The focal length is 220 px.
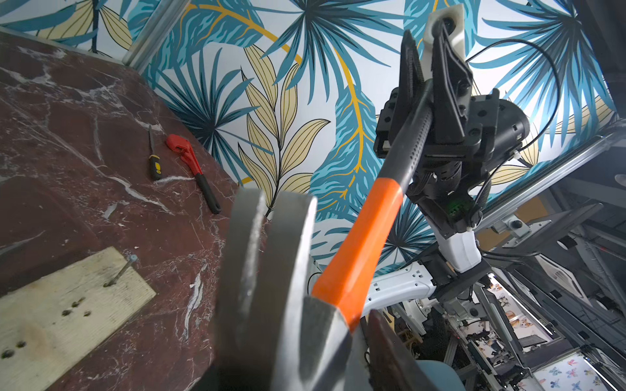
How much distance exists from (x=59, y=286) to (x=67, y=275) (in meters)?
0.011

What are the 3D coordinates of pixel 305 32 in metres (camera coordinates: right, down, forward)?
(-0.017, -0.411, 0.593)

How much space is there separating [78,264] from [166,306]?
0.123 m

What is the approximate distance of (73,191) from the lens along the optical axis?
31.3cm

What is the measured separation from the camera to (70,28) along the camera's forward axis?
47.9cm

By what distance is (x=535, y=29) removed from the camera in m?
0.538

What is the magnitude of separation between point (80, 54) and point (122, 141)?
0.792 ft

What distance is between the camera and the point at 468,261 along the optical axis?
0.401 meters

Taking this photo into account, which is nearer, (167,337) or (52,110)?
(167,337)

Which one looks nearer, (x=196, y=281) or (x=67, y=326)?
(x=67, y=326)

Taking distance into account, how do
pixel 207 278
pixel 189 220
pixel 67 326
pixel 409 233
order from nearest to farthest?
pixel 67 326, pixel 207 278, pixel 189 220, pixel 409 233

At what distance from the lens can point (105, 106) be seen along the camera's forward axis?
1.490 feet

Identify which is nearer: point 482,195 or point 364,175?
point 482,195

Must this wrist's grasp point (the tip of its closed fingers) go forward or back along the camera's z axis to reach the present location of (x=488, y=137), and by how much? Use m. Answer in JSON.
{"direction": "forward", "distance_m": 0.090}

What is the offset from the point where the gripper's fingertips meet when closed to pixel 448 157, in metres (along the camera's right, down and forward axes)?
(0.121, -0.081, 0.100)

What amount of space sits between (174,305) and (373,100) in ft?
2.069

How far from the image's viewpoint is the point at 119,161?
0.400m

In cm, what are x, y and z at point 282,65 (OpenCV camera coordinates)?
(-8.5, -34.2, 62.2)

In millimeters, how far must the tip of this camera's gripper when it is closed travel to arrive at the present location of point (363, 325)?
561

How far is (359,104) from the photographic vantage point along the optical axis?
63.0 centimetres

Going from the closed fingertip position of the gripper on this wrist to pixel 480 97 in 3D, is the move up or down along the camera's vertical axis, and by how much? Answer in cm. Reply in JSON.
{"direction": "up", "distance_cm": 13.3}

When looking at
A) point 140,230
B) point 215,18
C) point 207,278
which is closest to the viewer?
point 140,230

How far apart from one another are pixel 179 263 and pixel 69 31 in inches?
21.71

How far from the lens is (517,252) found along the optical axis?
23.23 inches

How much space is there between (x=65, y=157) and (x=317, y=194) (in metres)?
0.557

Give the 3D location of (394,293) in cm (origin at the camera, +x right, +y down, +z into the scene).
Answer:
(16.7, 19.0, 44.9)

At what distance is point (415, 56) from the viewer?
168mm
